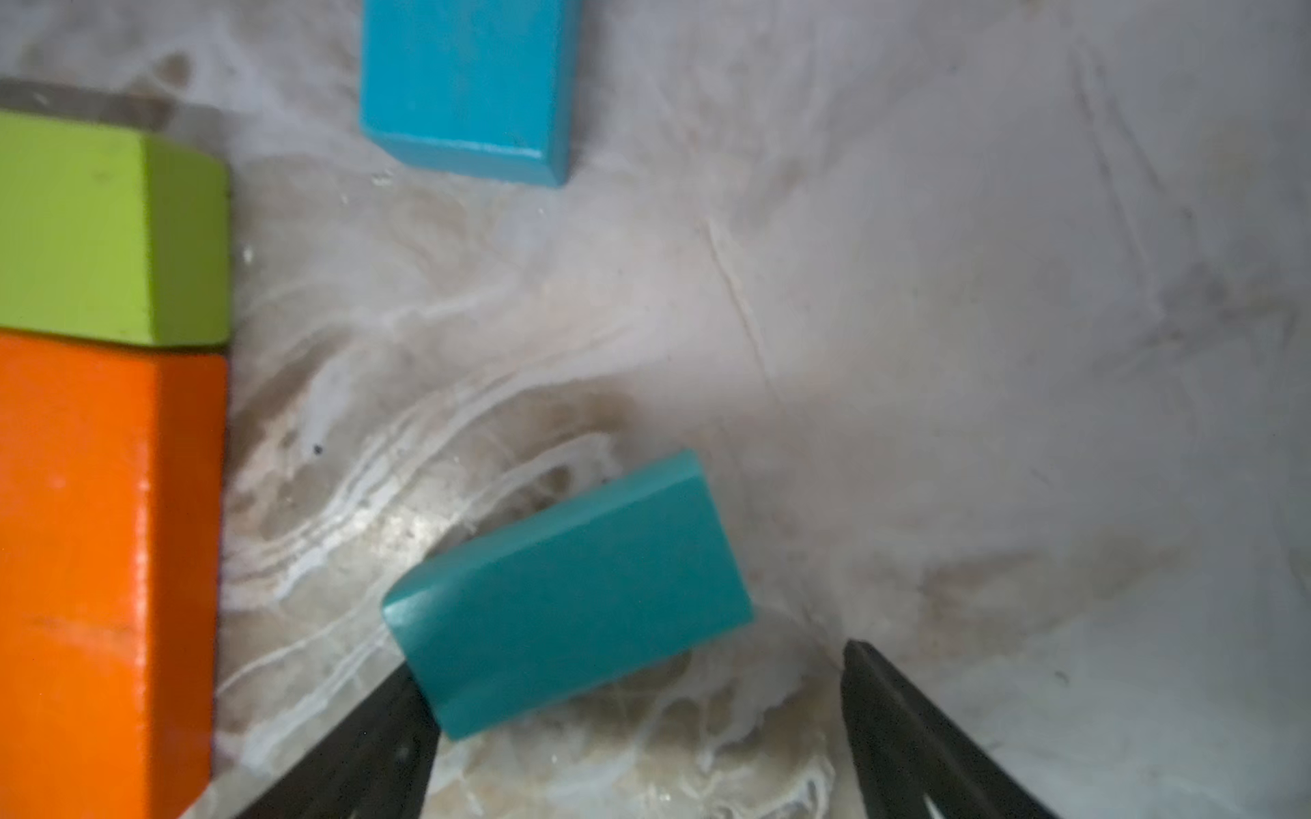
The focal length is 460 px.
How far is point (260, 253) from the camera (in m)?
0.083
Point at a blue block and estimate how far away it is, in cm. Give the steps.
Position in the image: (571, 598)
Edge pixels: (410, 666), (724, 534)
Size in pixels = √((724 − 410)² + (666 − 534)²) = 341 px
Physical size ≈ 6.0 cm
Depth = focal length × physical size ÷ size in pixels = 460 × 6.0 ÷ 341 = 8.1 cm
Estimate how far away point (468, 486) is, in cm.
9.1
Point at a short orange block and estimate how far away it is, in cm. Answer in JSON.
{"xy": [111, 416], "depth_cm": 7.4}
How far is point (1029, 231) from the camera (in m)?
0.086
